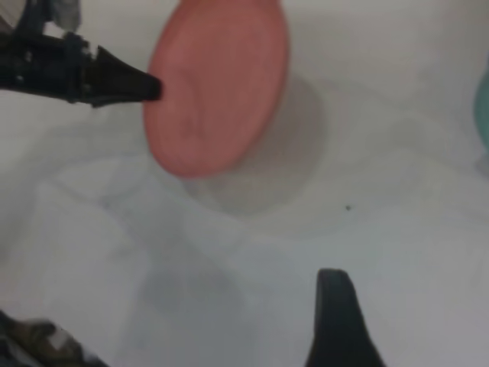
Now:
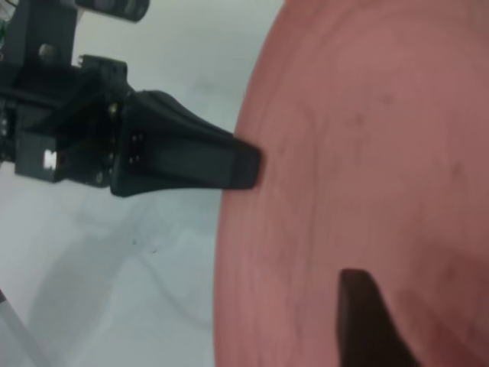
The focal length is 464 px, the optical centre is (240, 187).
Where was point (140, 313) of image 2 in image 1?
[110, 264]
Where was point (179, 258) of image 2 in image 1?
[150, 220]
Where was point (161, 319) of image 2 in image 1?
[133, 267]
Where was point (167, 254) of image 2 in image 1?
[138, 216]
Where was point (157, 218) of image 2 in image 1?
[127, 188]
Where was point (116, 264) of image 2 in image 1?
[82, 226]
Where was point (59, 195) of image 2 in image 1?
[10, 167]
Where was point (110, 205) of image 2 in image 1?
[73, 177]
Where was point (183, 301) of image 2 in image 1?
[155, 252]
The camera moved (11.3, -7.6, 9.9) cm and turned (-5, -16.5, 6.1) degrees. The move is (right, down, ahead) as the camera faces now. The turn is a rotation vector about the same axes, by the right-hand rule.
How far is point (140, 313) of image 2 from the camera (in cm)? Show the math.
Match in image 1: (110, 264)
Lens distortion: small
With the camera's turn undone = (110, 264) rotated by (5, 16.5, -6.1) degrees = (254, 227)
Shift in x = 254 - 140 = 114 px
Pixels from centre = 254 - 240 = 14 px
Depth = (focal length · move right - pixels from centre · move ahead) / shift = (464 · 11.3 - 14 · 9.9) / 114 = (5243.2 - 138.6) / 114 = 5104.6 / 114 = 44.8 cm
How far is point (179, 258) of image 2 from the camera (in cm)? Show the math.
Match in image 1: (150, 220)
Lens distortion: small
With the camera's turn undone = (150, 220) rotated by (5, 16.5, -6.1) degrees = (287, 181)
Shift in x = 287 - 179 = 108 px
Pixels from centre = 287 - 240 = 47 px
Depth = (focal length · move right - pixels from centre · move ahead) / shift = (464 · 11.3 - 47 · 9.9) / 108 = (5243.2 - 465.3) / 108 = 4777.9 / 108 = 44.2 cm
